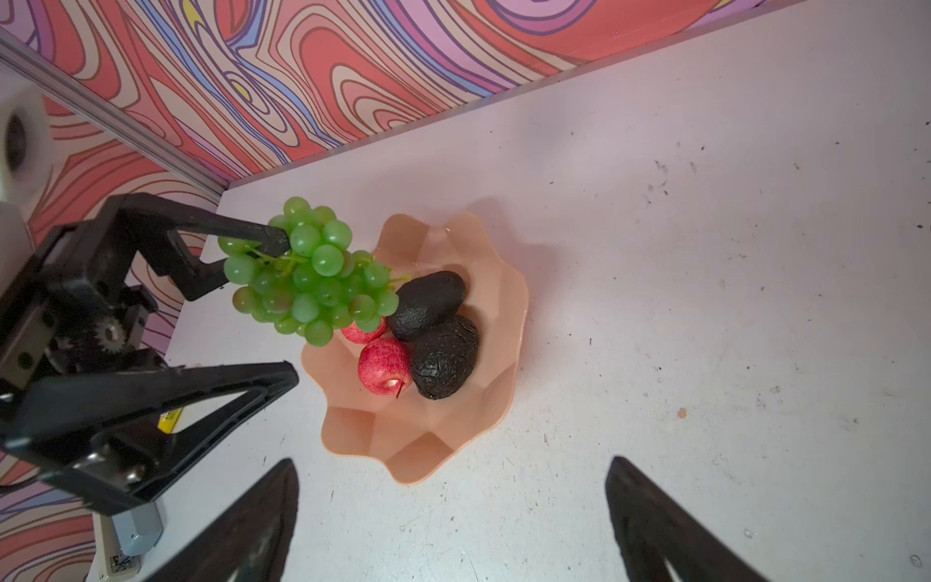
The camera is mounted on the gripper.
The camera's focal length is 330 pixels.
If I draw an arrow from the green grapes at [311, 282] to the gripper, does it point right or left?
Right

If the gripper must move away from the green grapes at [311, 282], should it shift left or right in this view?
Right

